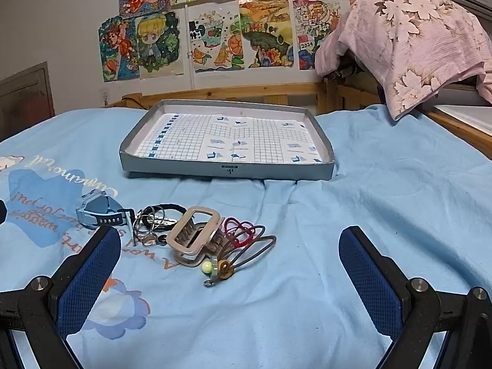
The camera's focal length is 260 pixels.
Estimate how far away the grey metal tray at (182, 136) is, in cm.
48.4
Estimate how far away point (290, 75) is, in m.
1.277
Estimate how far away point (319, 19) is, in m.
1.156
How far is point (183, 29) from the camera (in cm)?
124.7
